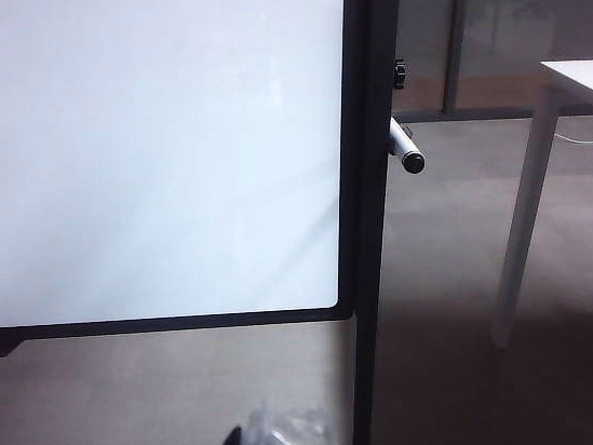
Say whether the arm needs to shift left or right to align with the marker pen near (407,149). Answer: Right.
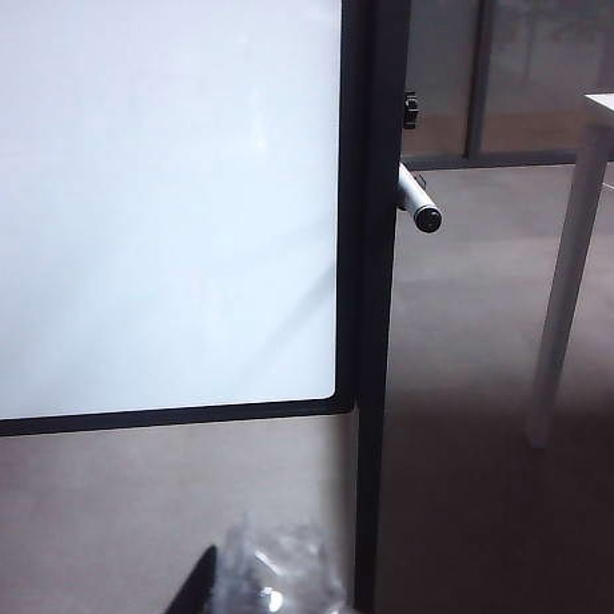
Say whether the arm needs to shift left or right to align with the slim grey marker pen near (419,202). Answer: Right.
